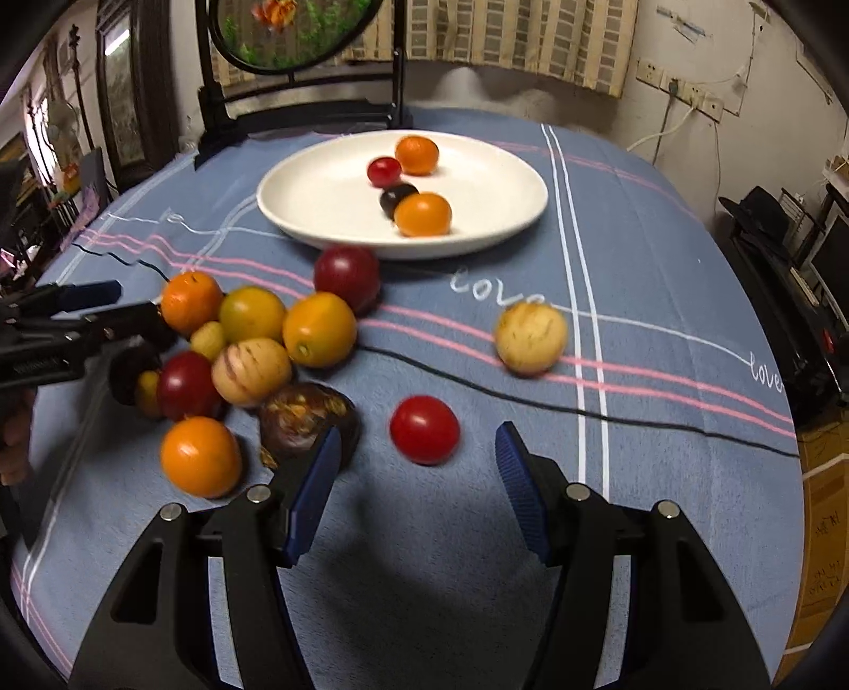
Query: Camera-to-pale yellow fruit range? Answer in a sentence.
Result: The camera's distance to the pale yellow fruit comes out to 0.150m.
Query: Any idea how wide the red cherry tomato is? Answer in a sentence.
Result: For the red cherry tomato, the width is 0.030m.
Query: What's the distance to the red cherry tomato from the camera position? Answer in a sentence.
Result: The picture puts the red cherry tomato at a depth of 0.127m.
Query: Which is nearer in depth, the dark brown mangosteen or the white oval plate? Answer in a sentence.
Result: Of the dark brown mangosteen and the white oval plate, the lower depth value goes to the dark brown mangosteen.
